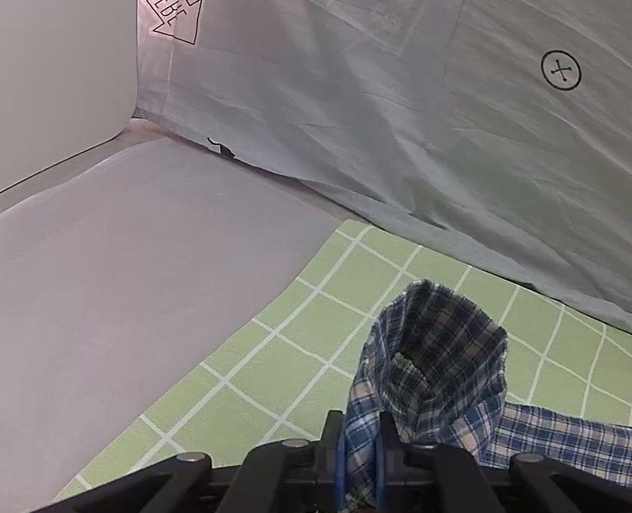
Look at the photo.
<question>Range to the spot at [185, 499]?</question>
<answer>7.6 cm or so.</answer>
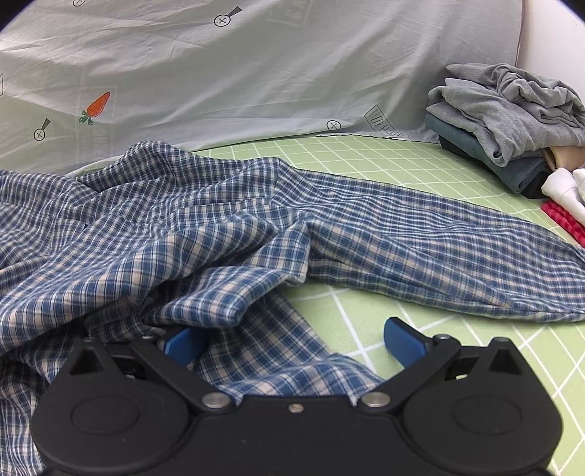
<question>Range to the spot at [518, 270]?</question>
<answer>17.6 cm or so.</answer>
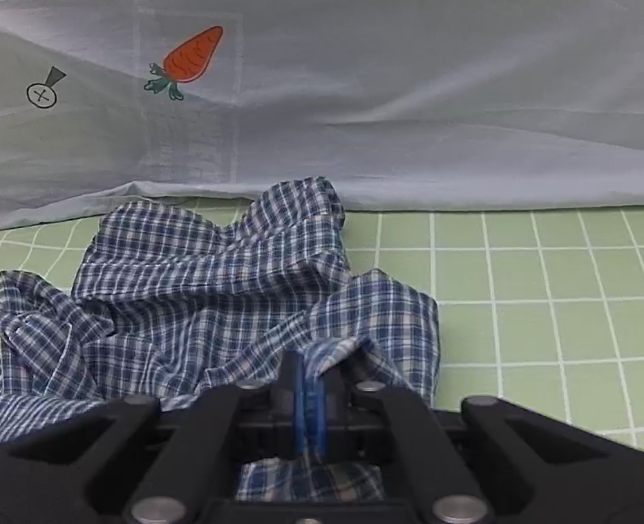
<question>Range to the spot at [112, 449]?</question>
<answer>7.1 cm or so.</answer>
